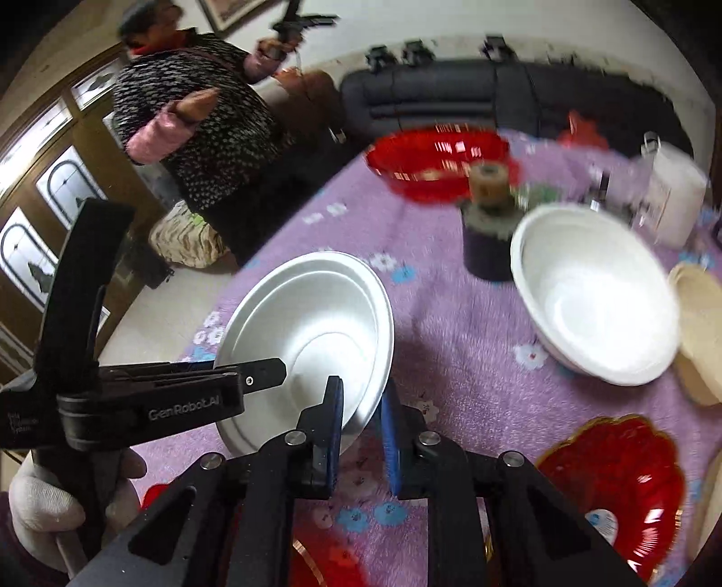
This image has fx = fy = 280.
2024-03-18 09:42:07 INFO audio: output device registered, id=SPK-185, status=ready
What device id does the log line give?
SPK-185
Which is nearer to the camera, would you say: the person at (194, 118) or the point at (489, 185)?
the point at (489, 185)
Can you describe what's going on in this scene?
A gripper is at work over a table covered in a purple flowered cloth, which holds pale bowls, shiny red dishes and some other containers. Someone in a dark patterned top with pink sleeves stands off to the left, holding up a black device. Behind the table is a long black padded seat against a pale wall.
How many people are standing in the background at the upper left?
There is one person standing there.
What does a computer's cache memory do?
It keeps frequently used data close to the processor so it can be reached more quickly.
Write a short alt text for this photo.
A black gripper reaches toward a white bowl on a purple floral tablecloth, with other dishes and a person nearby.
